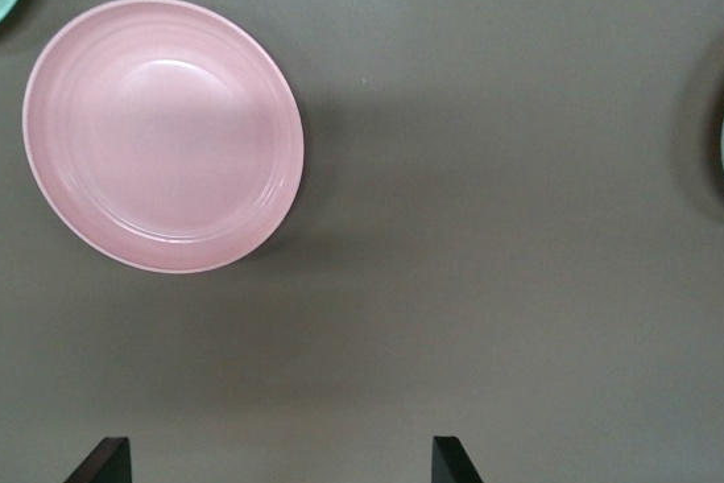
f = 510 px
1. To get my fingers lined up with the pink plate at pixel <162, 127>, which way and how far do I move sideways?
left: 10.5 cm
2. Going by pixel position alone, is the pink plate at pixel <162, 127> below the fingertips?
no
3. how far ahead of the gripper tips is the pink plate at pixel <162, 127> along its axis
23.1 cm
